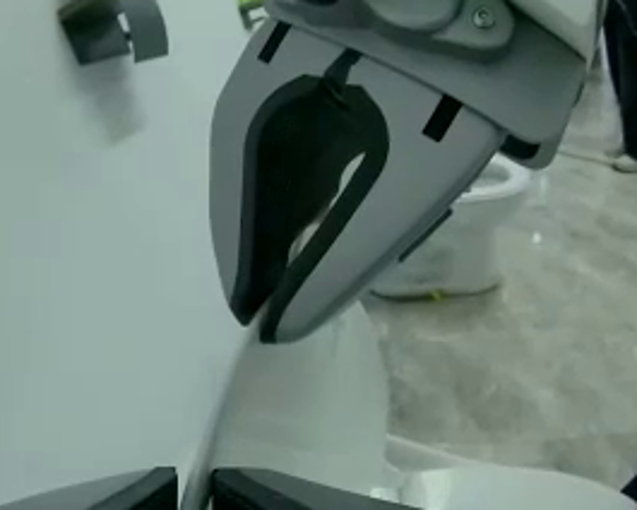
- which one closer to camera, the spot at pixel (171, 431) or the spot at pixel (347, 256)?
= spot at pixel (347, 256)
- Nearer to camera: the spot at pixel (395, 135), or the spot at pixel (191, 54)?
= spot at pixel (395, 135)
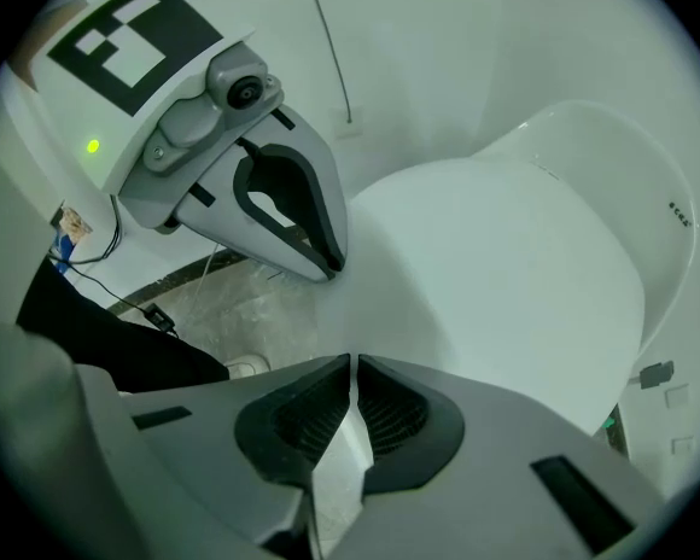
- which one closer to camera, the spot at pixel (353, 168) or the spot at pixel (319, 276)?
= spot at pixel (319, 276)
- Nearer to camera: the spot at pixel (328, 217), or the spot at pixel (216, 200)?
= spot at pixel (216, 200)
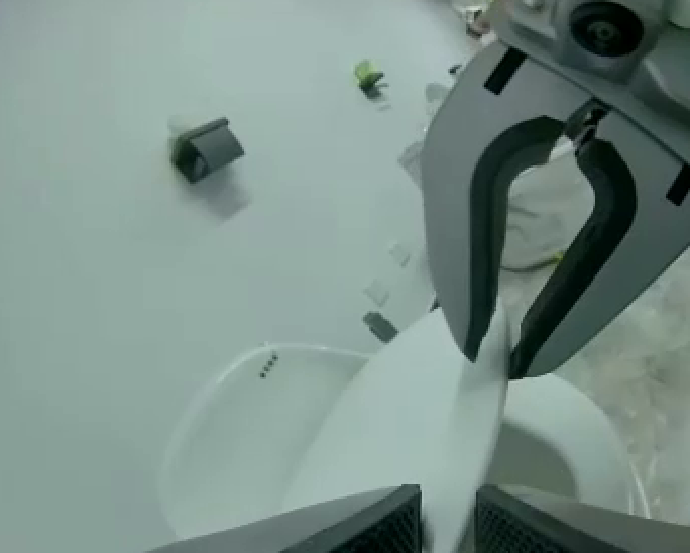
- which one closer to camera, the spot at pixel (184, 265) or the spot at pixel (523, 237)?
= spot at pixel (184, 265)
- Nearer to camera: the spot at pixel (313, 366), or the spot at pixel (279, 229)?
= spot at pixel (313, 366)
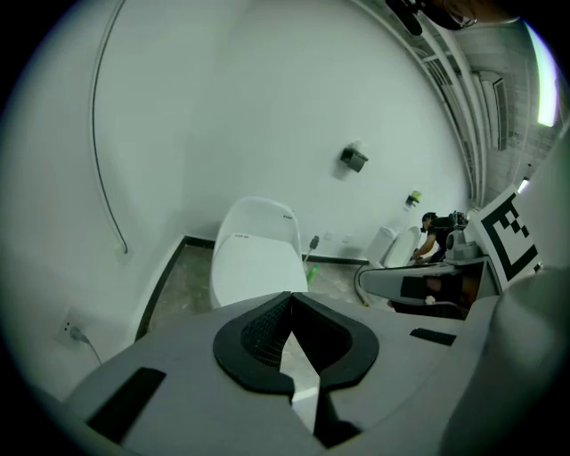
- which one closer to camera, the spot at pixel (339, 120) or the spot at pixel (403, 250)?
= spot at pixel (339, 120)
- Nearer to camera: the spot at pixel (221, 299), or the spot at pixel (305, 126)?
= spot at pixel (221, 299)
